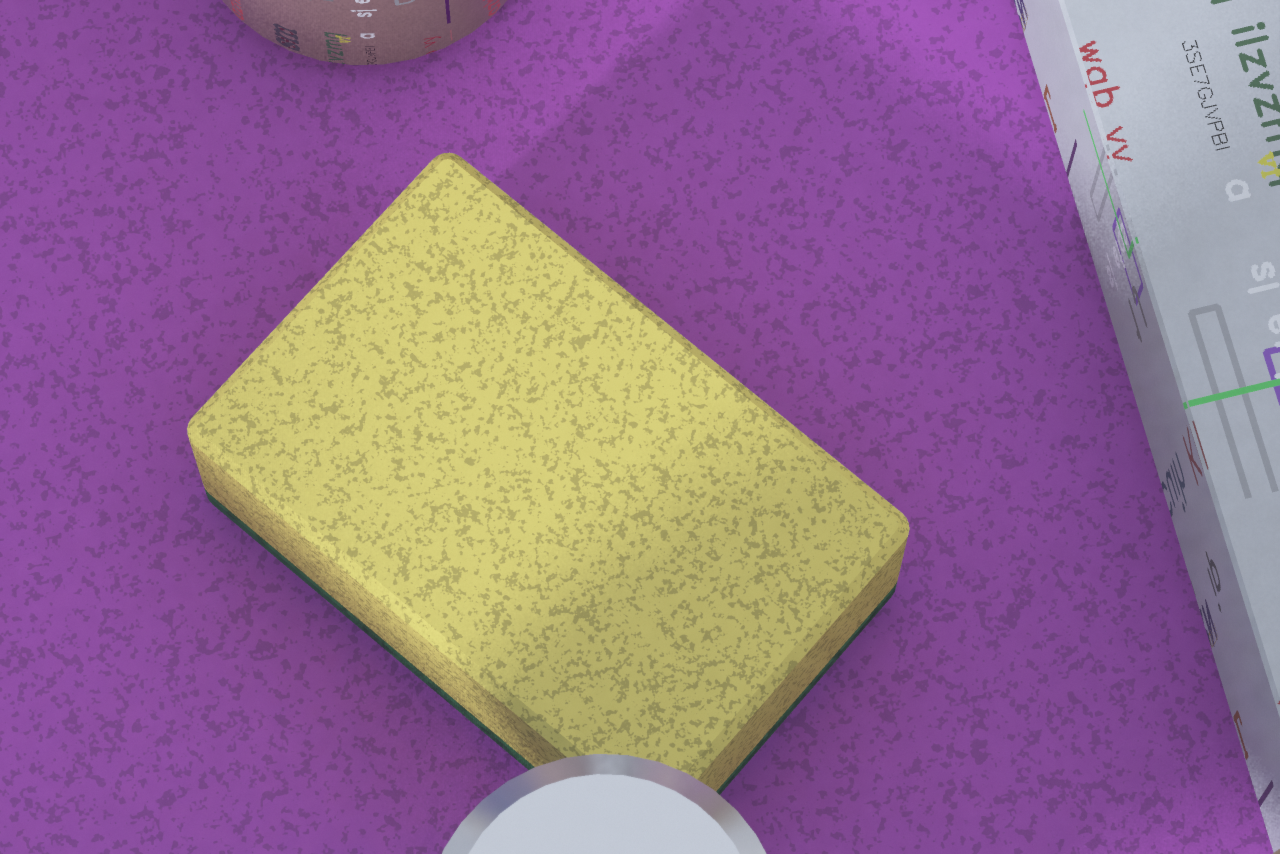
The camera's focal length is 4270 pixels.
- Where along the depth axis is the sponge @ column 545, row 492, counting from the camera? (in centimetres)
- It's roughly 73.8 centimeters from the lens.
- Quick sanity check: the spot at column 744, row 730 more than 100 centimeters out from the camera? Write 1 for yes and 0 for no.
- 0
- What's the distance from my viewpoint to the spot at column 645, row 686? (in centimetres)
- Somewhere near 72.8 centimeters.
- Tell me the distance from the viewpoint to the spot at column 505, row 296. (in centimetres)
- It's about 74.9 centimeters away.
